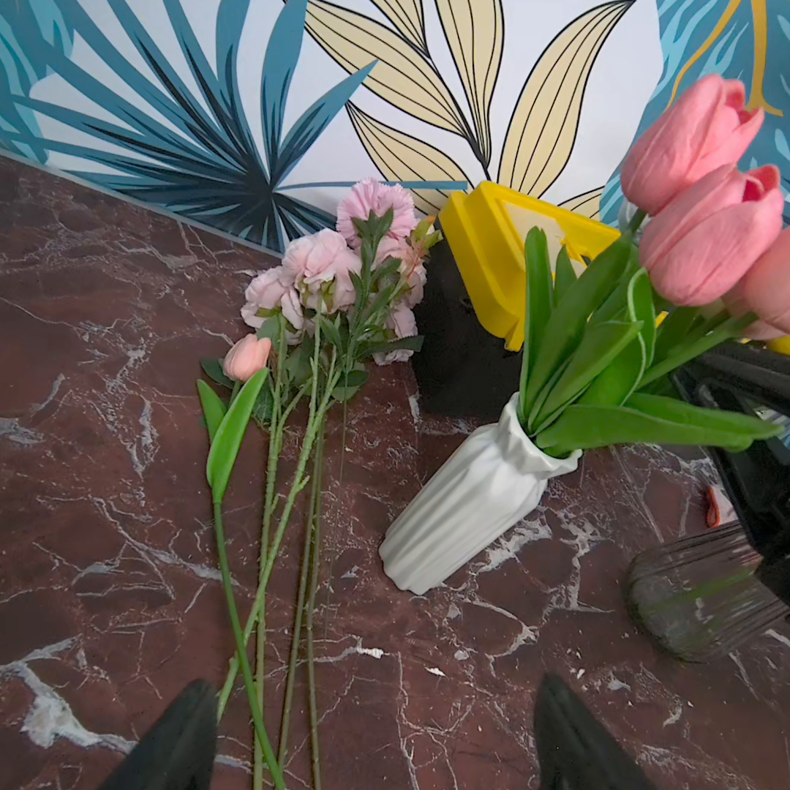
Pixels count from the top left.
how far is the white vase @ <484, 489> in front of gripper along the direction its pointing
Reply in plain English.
Around 19.2 centimeters to go.
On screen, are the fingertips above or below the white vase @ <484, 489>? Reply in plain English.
In the camera image, the fingertips are below the white vase @ <484, 489>.
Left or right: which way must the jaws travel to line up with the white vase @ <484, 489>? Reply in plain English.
Right for the white vase @ <484, 489>.
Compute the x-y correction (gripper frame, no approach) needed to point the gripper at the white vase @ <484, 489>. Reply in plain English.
Shift 6.9 centimeters right and 8.9 centimeters down.
